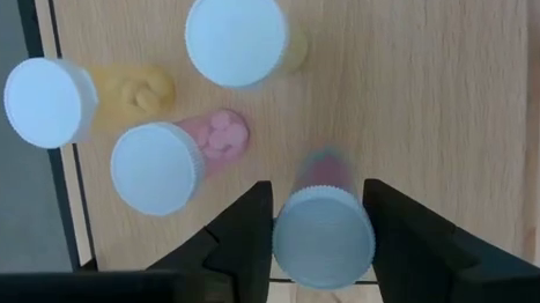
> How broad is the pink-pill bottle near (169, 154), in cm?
2.2 cm
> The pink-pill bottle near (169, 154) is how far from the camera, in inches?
4.0 in
